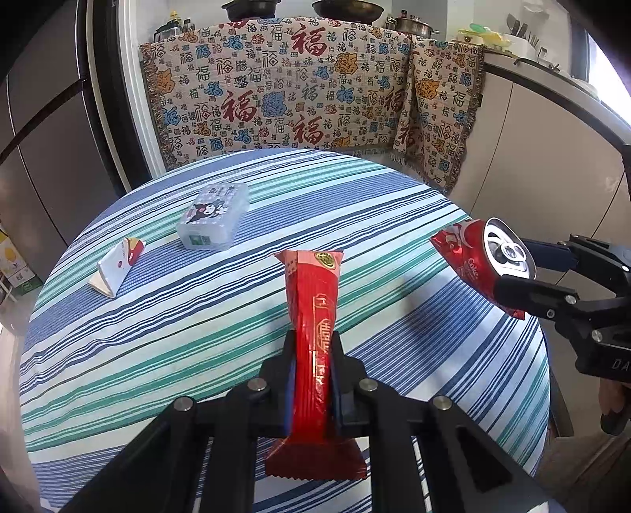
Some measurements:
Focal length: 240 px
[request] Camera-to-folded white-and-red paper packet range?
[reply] 18.4 centimeters
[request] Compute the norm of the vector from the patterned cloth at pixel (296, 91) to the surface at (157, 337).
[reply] 82.3 centimeters
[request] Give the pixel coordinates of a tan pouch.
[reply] This photo doesn't show any tan pouch.
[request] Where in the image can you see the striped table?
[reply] (158, 355)
